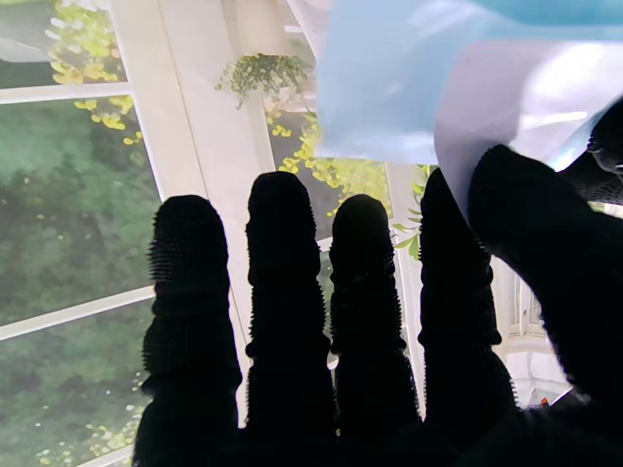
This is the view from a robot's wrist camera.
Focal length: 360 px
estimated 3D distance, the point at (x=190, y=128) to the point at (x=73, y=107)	4.1 inches
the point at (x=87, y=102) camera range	14.3 inches
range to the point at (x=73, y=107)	14.2 inches
